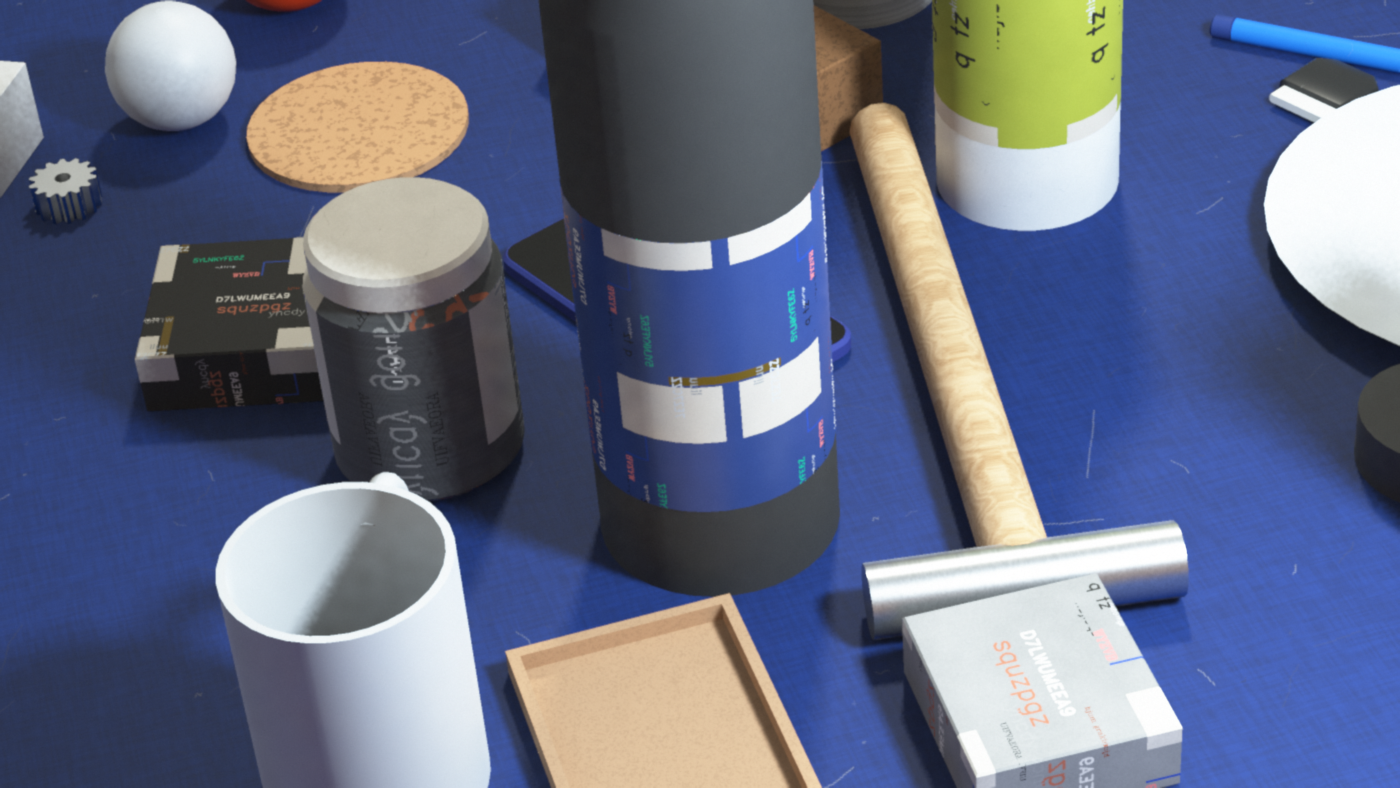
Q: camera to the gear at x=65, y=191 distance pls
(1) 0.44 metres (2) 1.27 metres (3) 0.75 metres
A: (2)
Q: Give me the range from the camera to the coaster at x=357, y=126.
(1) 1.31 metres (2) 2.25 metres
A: (1)
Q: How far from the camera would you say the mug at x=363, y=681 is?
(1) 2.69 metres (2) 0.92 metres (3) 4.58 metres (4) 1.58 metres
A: (2)
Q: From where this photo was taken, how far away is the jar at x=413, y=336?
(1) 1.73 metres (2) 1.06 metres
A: (2)
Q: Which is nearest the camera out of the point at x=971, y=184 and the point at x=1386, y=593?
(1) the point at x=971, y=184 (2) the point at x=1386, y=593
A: (2)
